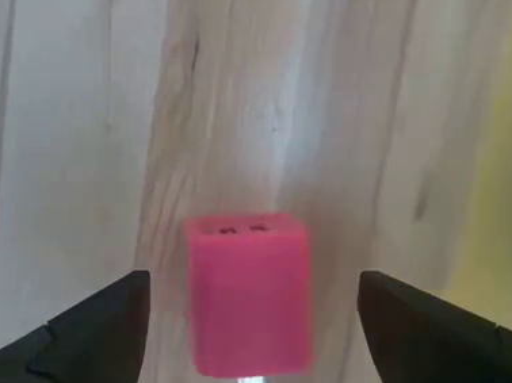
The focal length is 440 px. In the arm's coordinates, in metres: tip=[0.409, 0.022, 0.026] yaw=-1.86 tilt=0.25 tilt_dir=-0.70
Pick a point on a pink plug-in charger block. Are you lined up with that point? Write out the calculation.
Pink plug-in charger block: pixel (249, 298)
Going straight down, the gripper lands at: (253, 281)
Offset right in the picture ≈ -0.002 m
Offset up in the picture ≈ -0.005 m
Picture right, in the arm's axes = (cos(yaw), sin(yaw)) = (cos(-1.86), sin(-1.86)) = (-0.285, -0.958)
Picture up, in the arm's axes = (-sin(yaw), cos(yaw)) = (0.958, -0.285)
Move = offset right · picture right + offset up · picture up = -0.002 · (-0.285, -0.958) + (-0.005) · (0.958, -0.285) = (-0.004, 0.003) m
Goal = tip + move = (0.409, 0.022) + (-0.004, 0.003) = (0.405, 0.025) m
Length of the move = √((-0.004)² + 0.003²) = 0.005 m
Lined up (within 0.02 m)? 0.005 < 0.02, so yes
